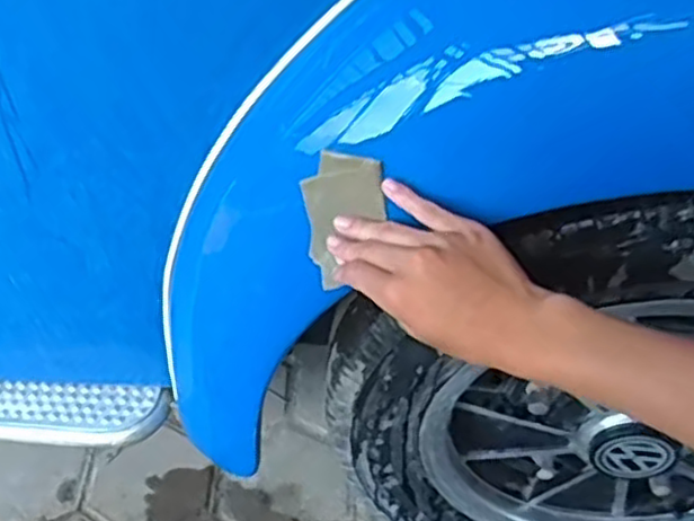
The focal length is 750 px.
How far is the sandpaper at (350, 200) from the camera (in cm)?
54.0
